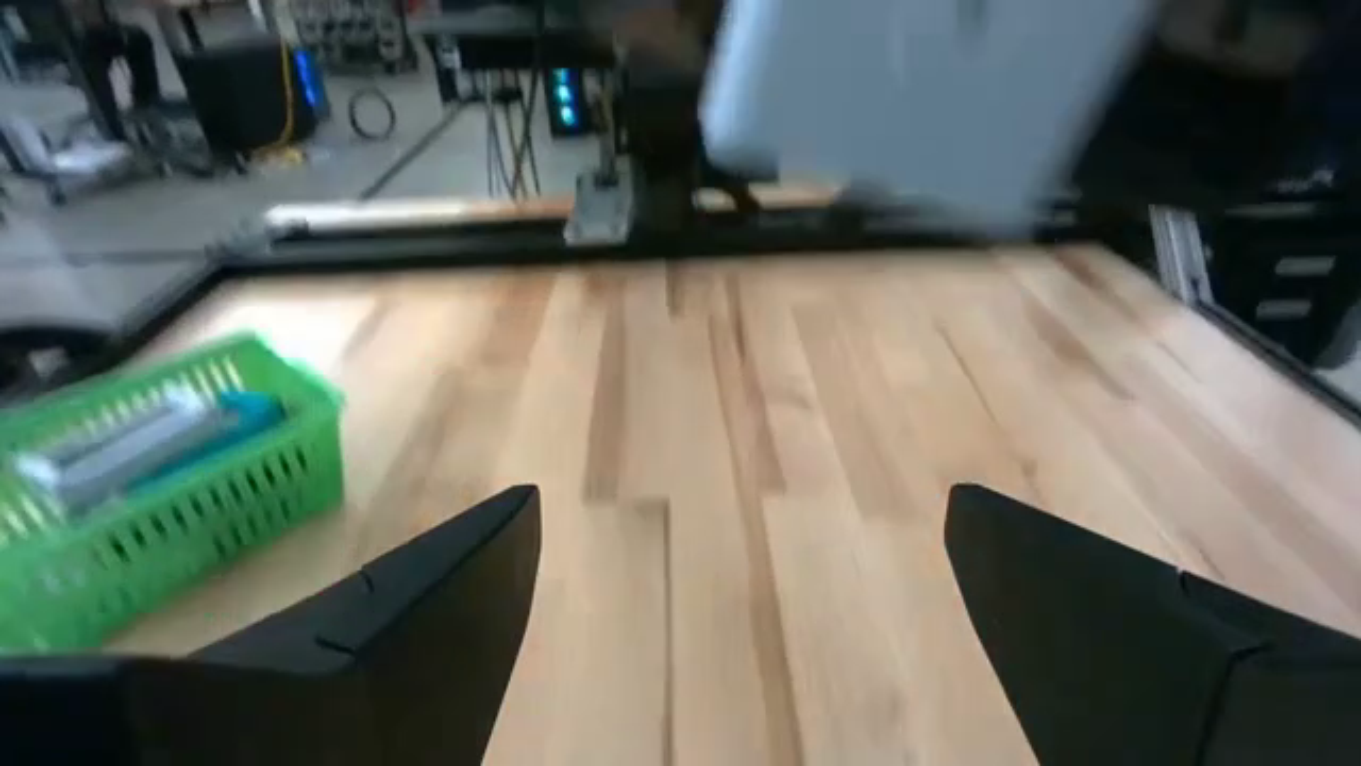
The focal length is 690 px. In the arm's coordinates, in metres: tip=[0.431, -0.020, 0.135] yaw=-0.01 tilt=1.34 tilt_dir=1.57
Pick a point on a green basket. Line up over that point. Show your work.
Green basket: pixel (92, 571)
Spot straight below the gripper: below the image
Offset right in the image: about -0.241 m
Offset up in the image: about 0.098 m
Image right, in the arm's axes = (cos(yaw), sin(yaw)) = (cos(-0.01), sin(-0.01)) = (1.000, -0.010)
Image up, in the arm's axes = (-sin(yaw), cos(yaw)) = (0.010, 1.000)
Move = offset right * image right + offset up * image up = -0.241 * (1.000, -0.010) + 0.098 * (0.010, 1.000) = (-0.240, 0.100) m
New position = tip + move = (0.431, -0.020) + (-0.240, 0.100) = (0.191, 0.080) m
Length of the move = sqrt((-0.240)^2 + 0.100^2) = 0.260 m
Lined up to begin with (within 0.02 m)? 0.260 >= 0.02, so no
